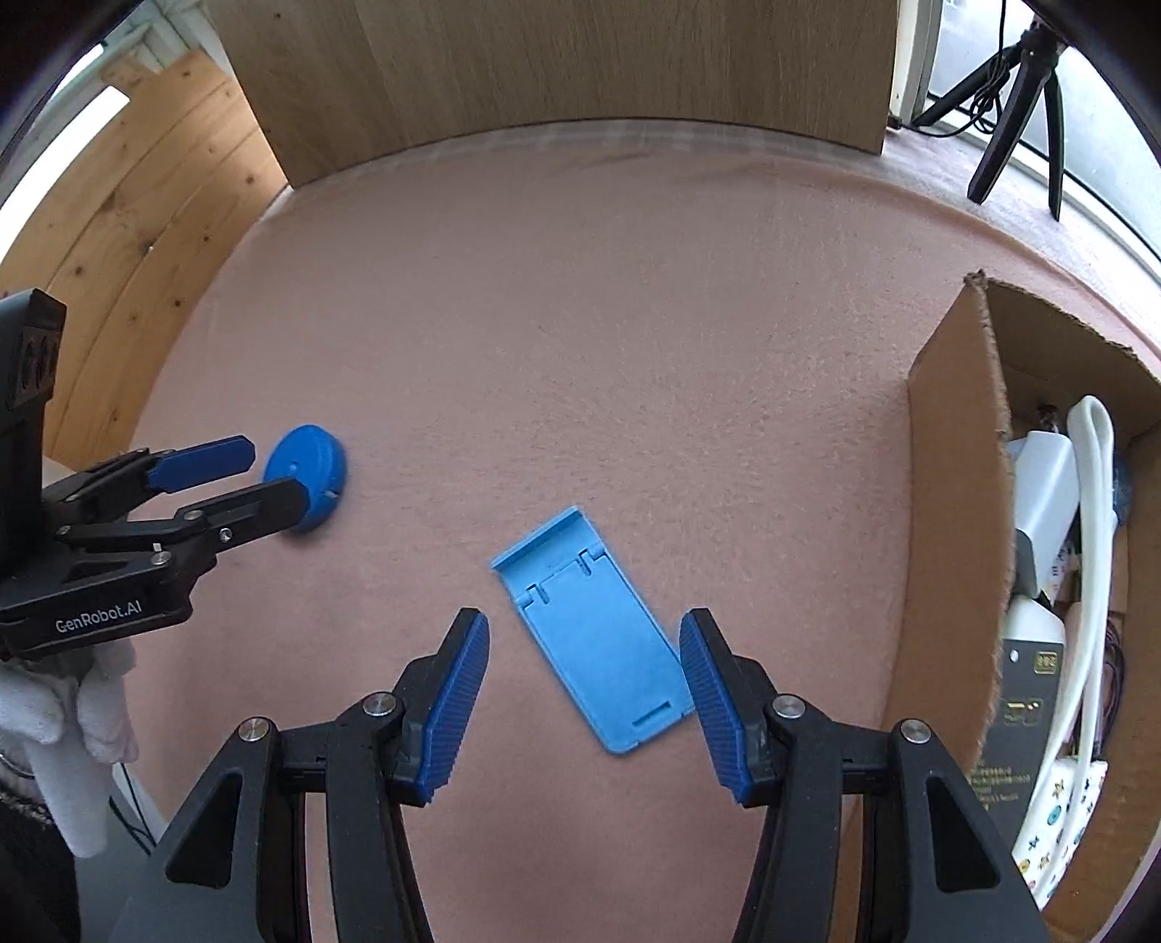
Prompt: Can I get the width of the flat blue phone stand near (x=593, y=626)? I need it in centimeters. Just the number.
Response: 3.7

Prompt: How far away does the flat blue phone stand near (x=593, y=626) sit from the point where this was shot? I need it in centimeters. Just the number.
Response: 14.0

